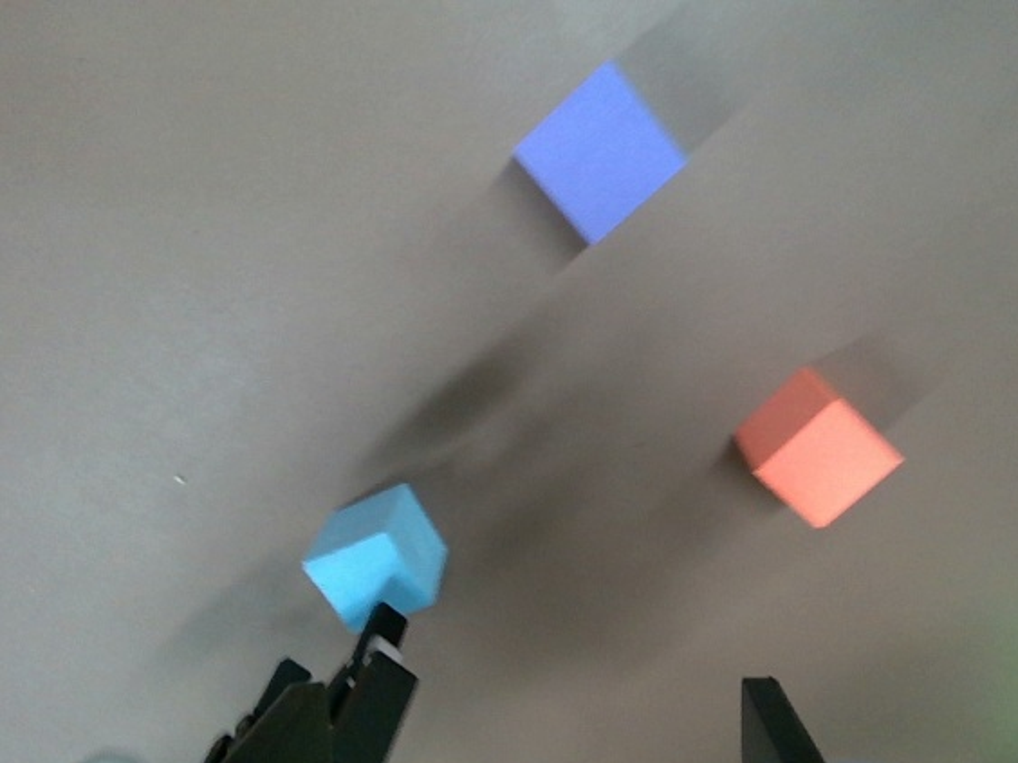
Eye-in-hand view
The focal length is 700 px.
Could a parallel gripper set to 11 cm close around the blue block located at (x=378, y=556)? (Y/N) Y
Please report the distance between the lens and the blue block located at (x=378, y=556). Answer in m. 0.400
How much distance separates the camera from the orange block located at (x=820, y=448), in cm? 40.1
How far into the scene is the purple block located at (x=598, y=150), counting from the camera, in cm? 32.7
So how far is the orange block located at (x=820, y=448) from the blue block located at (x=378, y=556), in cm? 26.1
